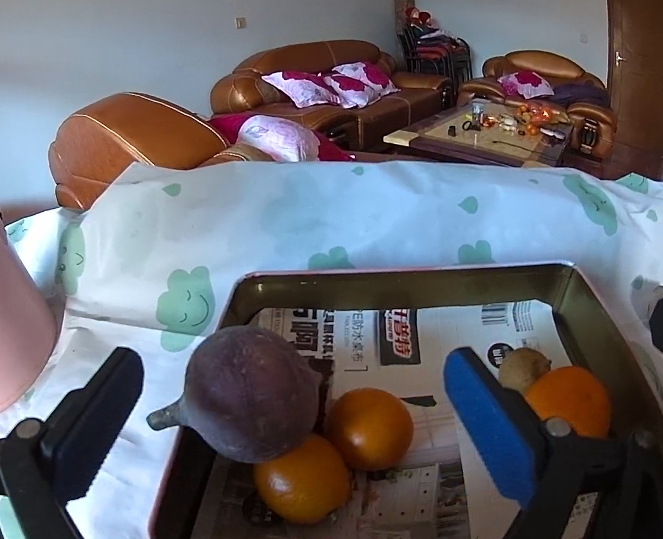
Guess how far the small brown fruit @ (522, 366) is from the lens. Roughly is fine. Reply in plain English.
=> 16 centimetres.
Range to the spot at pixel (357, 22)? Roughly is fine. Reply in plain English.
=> Looks like 313 centimetres.
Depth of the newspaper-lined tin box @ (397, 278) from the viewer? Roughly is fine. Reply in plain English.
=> Roughly 20 centimetres.
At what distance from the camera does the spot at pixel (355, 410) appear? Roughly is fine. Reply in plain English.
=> The spot at pixel (355, 410) sits about 14 centimetres away.
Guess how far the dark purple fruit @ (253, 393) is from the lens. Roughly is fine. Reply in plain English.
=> The depth is 10 centimetres.
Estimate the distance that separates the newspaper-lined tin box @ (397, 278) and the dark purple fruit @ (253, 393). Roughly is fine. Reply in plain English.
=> Around 12 centimetres, point to point.
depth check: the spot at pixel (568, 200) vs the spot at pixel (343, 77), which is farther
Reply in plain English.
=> The spot at pixel (343, 77), it's more distant.
